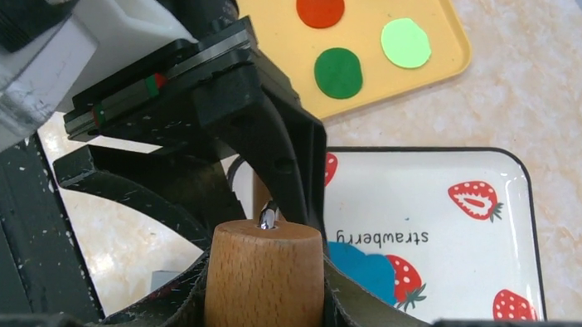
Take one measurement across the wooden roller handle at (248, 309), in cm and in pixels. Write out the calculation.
Actual span ~ 3.0 cm
Opposite edges: (205, 309), (322, 309)
Span in the image = 322 - 205 = 117 px
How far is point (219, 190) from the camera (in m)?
0.19
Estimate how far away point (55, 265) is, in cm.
38.8
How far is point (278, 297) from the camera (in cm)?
8.4
